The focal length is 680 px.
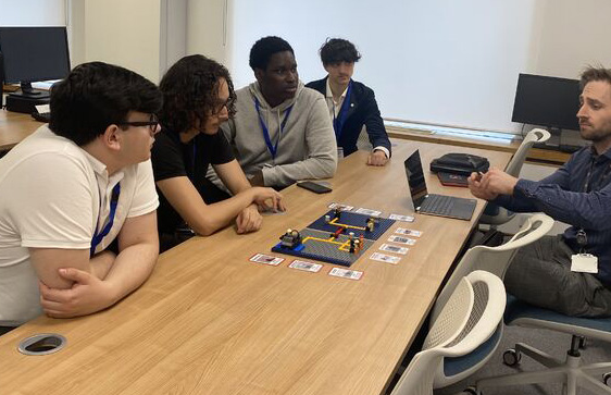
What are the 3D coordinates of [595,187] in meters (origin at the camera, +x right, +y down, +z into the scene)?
(1.15, -0.04, 2.67)

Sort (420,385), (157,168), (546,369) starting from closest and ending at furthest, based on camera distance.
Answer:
(420,385) → (157,168) → (546,369)

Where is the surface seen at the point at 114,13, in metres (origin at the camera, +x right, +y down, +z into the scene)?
(-1.50, -1.45, 5.37)

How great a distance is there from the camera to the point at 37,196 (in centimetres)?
157

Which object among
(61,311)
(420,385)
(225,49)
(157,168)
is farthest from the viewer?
(225,49)

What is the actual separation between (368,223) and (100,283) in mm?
1073

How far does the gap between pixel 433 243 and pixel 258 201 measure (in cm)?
67

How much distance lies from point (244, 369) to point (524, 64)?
404cm

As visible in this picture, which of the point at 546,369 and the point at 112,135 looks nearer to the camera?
the point at 112,135

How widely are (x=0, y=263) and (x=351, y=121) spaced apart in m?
2.75

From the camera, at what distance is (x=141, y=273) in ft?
5.99

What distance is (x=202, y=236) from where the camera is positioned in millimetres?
2292

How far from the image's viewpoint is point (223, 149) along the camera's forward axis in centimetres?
272

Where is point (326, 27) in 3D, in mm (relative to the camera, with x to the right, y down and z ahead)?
(167, -1334, 5331)

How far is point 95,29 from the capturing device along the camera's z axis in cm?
549

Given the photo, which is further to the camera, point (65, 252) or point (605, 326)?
point (605, 326)

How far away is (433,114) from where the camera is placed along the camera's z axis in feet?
17.0

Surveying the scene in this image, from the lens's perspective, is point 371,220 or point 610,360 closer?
point 371,220

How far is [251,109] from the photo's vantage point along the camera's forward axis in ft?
10.6

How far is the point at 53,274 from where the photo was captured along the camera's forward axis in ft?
5.24

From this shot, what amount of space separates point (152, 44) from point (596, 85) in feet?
11.9

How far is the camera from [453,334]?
56.2 inches

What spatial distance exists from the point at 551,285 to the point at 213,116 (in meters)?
1.37
